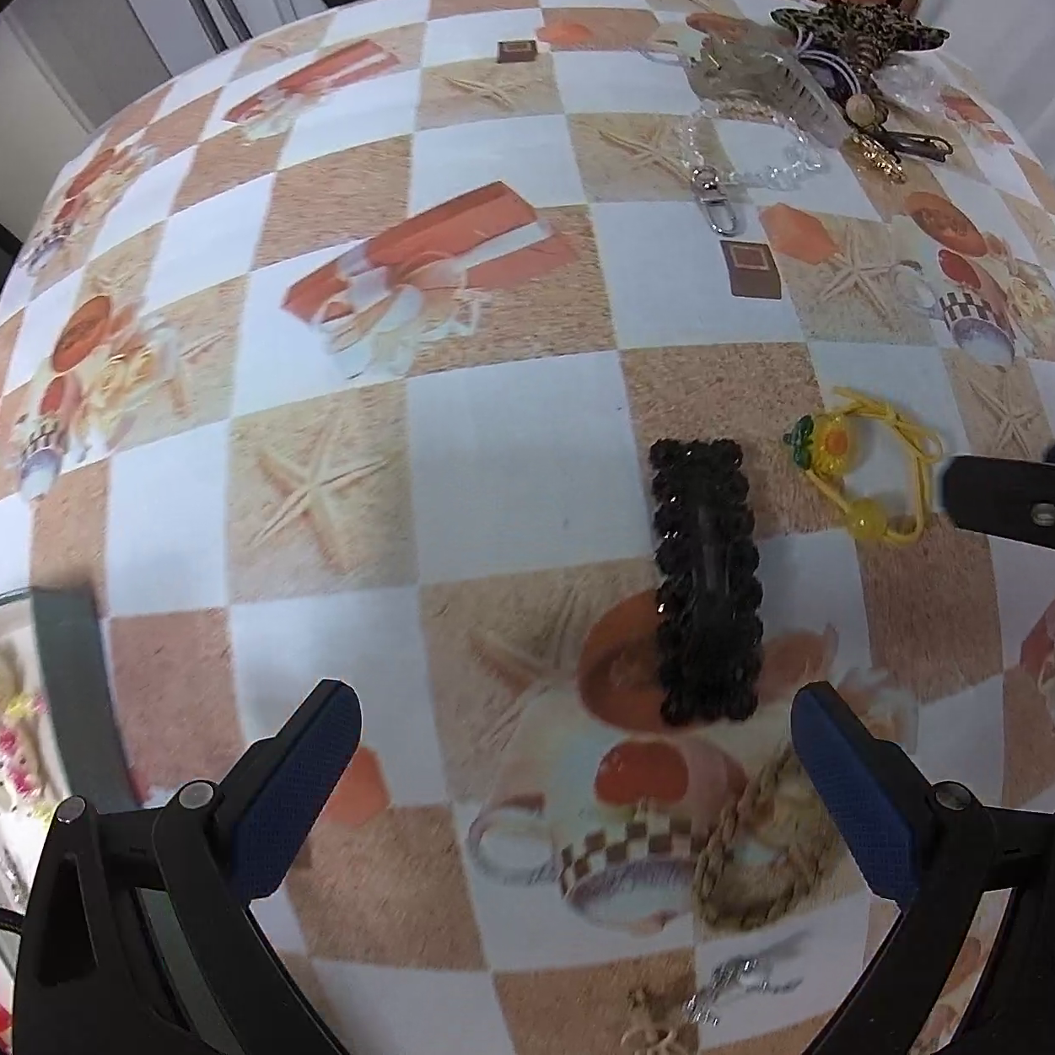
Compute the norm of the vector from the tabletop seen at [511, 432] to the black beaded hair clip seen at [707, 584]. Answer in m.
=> The distance is about 0.070 m.
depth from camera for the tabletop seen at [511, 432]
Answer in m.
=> It's 0.149 m away.
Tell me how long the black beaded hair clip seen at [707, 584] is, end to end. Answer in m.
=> I make the black beaded hair clip seen at [707, 584] about 0.078 m.
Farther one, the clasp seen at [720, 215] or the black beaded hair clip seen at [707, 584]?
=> I think the clasp.
